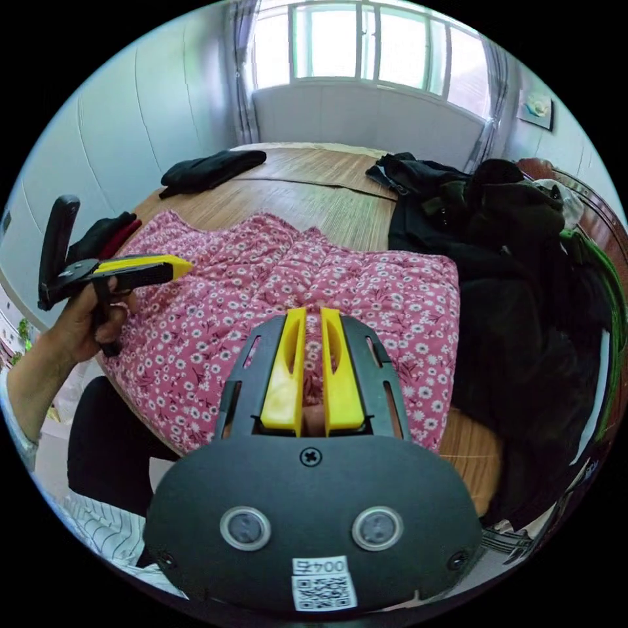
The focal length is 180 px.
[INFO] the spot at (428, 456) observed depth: 4.2 centimetres.
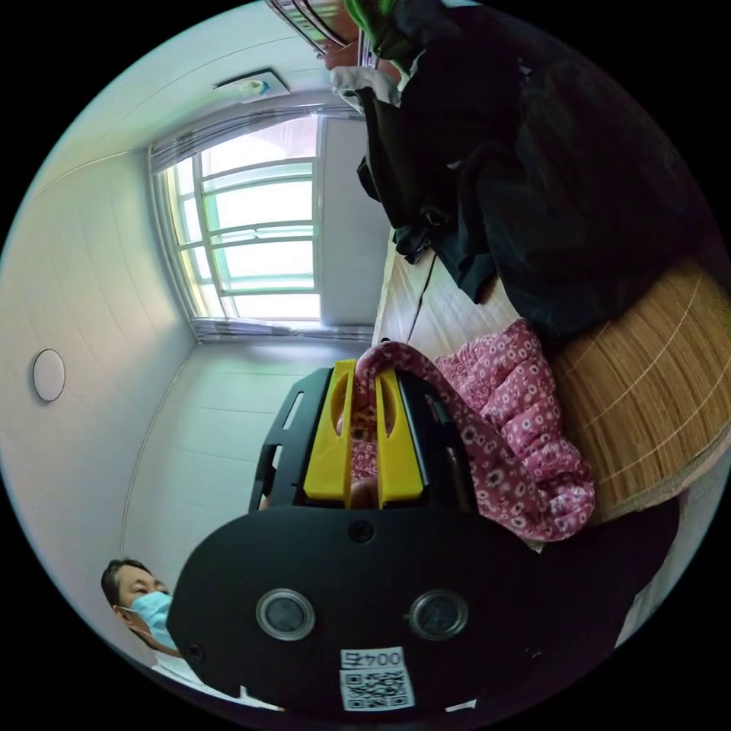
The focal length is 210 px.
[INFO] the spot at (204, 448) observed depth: 190.3 centimetres.
